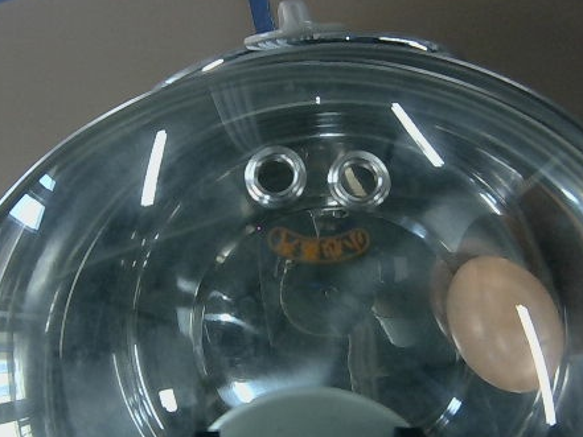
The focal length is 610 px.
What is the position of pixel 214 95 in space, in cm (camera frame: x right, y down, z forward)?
(-2.4, -3.9, 19.3)

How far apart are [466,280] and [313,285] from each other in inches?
2.58

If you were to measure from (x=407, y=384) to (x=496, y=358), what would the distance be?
46 mm

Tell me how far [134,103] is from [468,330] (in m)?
0.160

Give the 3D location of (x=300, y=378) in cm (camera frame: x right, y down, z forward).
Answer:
(0.4, 7.3, 27.8)

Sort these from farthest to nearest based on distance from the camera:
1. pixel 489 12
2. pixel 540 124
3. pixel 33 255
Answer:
1. pixel 489 12
2. pixel 33 255
3. pixel 540 124

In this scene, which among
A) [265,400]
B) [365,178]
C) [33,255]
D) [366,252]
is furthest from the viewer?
[366,252]

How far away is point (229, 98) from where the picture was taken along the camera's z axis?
0.196m

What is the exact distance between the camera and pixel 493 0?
30.5 cm

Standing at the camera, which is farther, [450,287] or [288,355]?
[288,355]

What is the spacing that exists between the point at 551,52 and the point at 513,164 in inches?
5.25

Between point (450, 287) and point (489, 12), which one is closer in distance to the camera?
point (450, 287)

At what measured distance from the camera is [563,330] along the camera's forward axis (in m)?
0.239

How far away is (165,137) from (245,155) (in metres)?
0.034

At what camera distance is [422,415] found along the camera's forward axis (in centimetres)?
27.7

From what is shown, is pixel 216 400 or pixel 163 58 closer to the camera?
pixel 216 400

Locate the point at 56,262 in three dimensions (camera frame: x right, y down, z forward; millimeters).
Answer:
(-83, 15, 213)

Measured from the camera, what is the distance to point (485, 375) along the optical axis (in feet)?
0.834

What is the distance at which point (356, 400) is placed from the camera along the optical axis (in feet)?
0.507

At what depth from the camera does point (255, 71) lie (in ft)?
0.619

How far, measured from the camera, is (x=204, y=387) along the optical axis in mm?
282

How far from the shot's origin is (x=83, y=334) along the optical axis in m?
0.235

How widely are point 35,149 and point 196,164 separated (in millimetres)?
155
